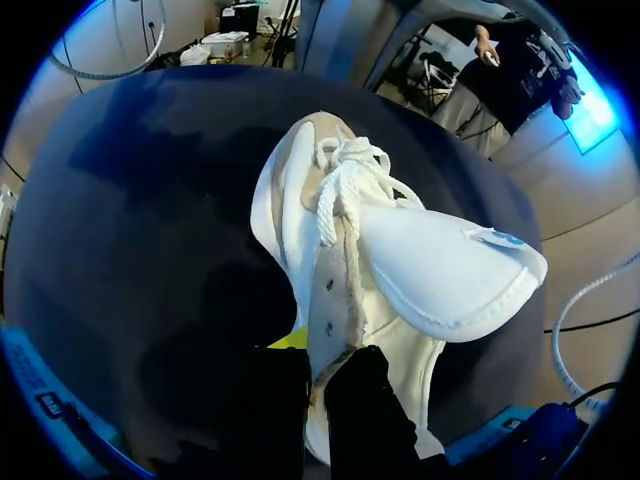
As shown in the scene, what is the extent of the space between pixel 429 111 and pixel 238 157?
7.500 feet

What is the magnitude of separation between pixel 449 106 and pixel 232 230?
1082mm

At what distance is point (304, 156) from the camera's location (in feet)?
0.444

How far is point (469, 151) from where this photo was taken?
37.2cm

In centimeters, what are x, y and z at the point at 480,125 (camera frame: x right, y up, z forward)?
(74.0, 54.5, 63.0)

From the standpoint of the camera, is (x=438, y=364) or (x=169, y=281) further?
(x=438, y=364)

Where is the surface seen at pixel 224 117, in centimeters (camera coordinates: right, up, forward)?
(-13.4, 18.3, 24.1)

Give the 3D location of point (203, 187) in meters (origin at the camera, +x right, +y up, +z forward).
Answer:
(-0.130, 0.066, 0.210)

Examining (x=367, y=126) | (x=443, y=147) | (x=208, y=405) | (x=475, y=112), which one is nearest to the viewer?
(x=208, y=405)

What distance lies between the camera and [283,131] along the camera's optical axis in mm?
254

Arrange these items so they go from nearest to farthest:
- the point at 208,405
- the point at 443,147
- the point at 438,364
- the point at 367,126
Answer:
the point at 208,405
the point at 438,364
the point at 367,126
the point at 443,147

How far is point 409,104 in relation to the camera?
1649mm

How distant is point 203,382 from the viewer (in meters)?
0.157

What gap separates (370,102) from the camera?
0.319 meters

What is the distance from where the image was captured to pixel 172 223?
191 millimetres

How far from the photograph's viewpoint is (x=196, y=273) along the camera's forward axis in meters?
0.186

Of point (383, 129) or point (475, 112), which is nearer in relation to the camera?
point (383, 129)

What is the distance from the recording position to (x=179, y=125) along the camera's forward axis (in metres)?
0.222

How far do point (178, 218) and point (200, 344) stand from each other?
0.442 ft

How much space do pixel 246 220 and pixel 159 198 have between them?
117mm

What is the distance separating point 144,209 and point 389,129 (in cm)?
38.1

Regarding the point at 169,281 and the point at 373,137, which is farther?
the point at 373,137

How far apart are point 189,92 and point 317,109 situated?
230 millimetres
